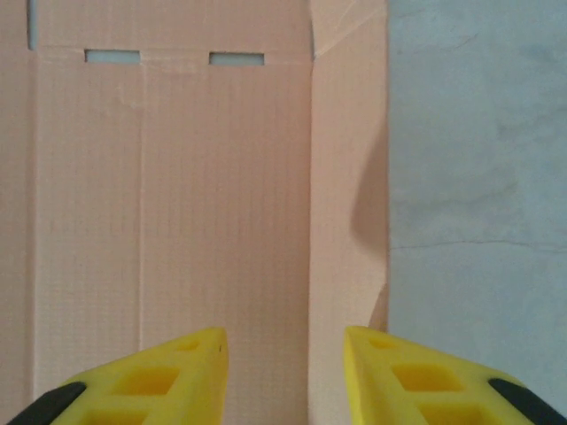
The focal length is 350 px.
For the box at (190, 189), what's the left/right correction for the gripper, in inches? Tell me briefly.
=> Close to 1.4 inches to the left.
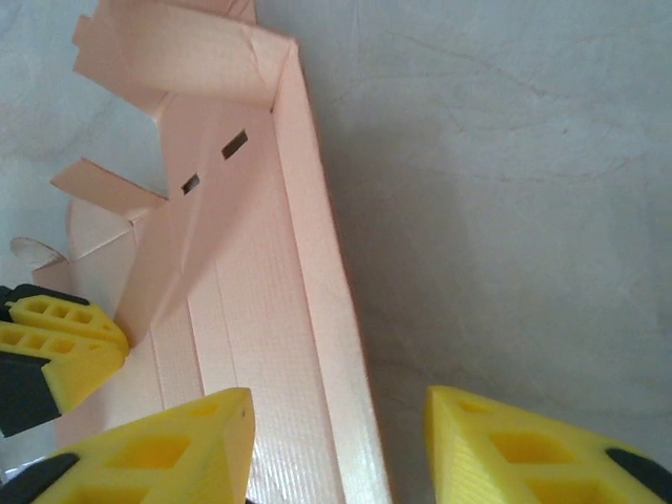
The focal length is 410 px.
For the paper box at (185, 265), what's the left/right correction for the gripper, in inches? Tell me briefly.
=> Close to 2.9 inches to the left.
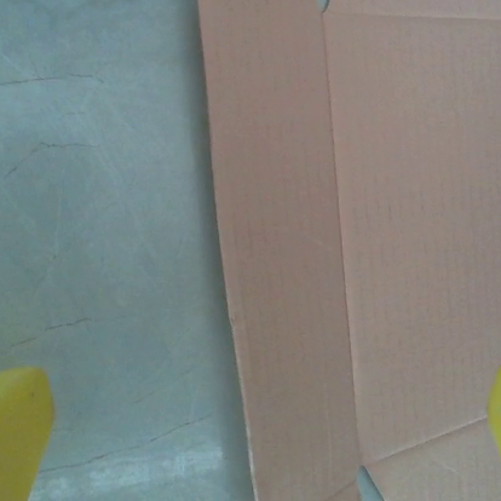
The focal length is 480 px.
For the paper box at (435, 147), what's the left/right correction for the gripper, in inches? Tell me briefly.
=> Close to 2.2 inches to the right.
